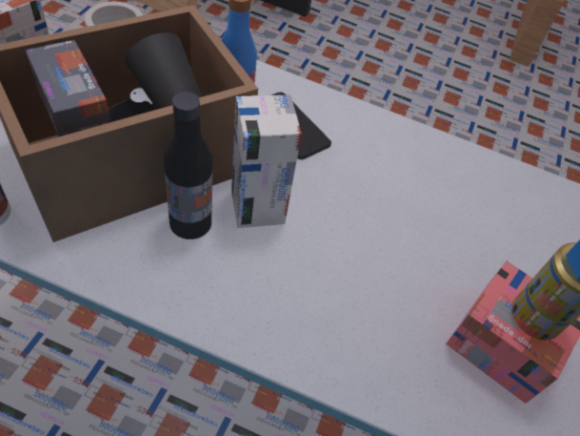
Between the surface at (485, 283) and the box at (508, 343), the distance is 16.3 centimetres.
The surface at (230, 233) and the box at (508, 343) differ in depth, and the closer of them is the box at (508, 343).
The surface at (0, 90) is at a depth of 70.5 centimetres.
